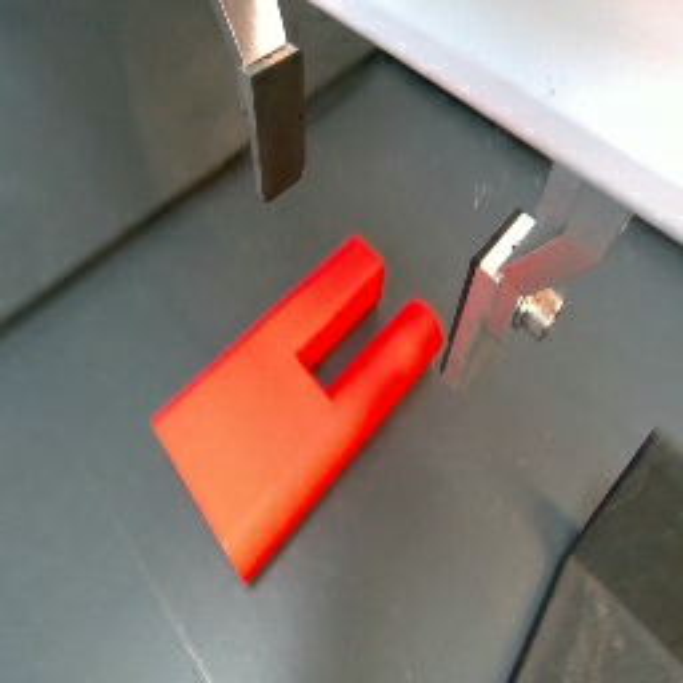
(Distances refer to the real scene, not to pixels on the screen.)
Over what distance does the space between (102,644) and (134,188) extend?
0.476 ft

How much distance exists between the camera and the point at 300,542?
14.6cm

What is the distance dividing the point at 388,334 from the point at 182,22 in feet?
0.51

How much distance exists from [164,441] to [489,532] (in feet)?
0.38

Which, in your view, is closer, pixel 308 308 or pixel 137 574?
pixel 137 574

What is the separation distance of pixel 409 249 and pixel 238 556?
13.5 cm

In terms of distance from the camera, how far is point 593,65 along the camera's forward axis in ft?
0.20

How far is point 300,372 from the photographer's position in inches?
6.03

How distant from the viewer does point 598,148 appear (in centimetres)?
6.3

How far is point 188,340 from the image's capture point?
181mm

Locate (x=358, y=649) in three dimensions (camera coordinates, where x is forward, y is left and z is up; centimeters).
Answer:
(13.2, -0.8, -7.3)

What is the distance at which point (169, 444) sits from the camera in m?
0.14

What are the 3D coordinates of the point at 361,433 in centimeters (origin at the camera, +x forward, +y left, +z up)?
(14.9, -1.0, -2.4)

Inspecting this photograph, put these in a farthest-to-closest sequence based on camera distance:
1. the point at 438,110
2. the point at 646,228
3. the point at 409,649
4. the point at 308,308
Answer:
the point at 438,110 > the point at 646,228 > the point at 308,308 > the point at 409,649

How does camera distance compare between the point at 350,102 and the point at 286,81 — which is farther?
the point at 350,102

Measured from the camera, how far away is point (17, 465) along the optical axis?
0.15m

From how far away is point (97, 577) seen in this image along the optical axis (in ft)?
0.46

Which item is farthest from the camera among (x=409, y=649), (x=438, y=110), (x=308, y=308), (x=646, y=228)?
(x=438, y=110)

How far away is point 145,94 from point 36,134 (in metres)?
0.05

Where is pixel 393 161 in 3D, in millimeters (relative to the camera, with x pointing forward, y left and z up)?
(237, -34, 78)

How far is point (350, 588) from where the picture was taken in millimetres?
140

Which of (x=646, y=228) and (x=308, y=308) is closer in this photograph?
(x=308, y=308)

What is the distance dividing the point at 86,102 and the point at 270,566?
0.554 ft
